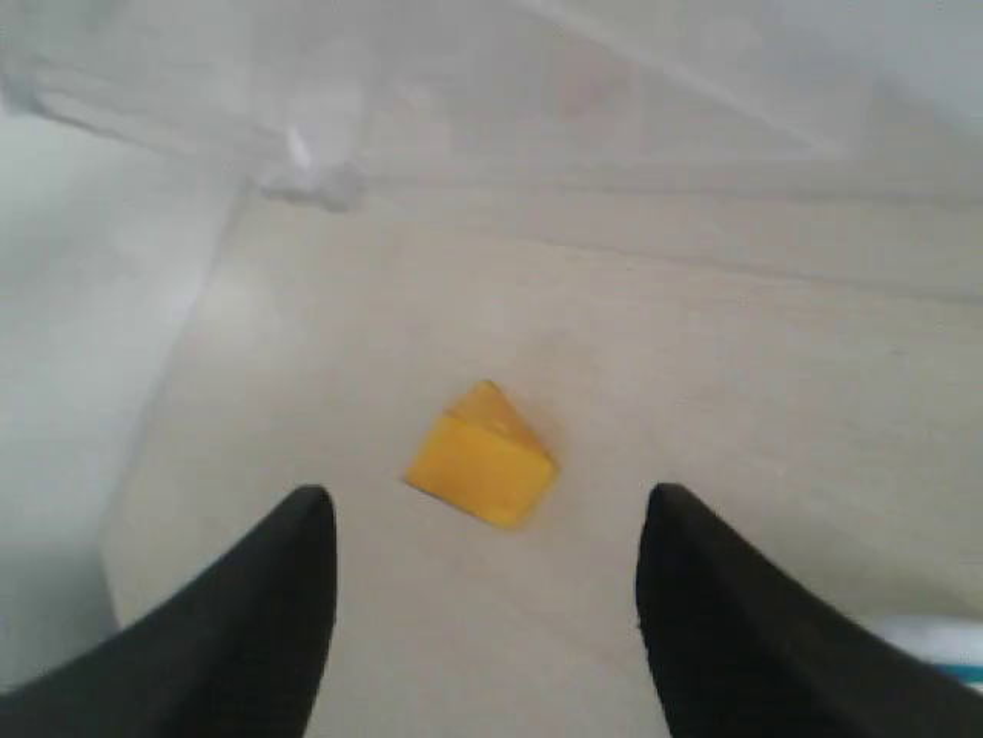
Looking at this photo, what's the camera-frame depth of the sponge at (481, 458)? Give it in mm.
Estimated at 280 millimeters.

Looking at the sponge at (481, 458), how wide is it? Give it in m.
I'd estimate 0.05 meters.

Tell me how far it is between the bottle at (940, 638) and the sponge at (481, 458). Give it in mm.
It's about 153 millimeters.

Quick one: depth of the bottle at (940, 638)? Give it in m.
About 0.17 meters.

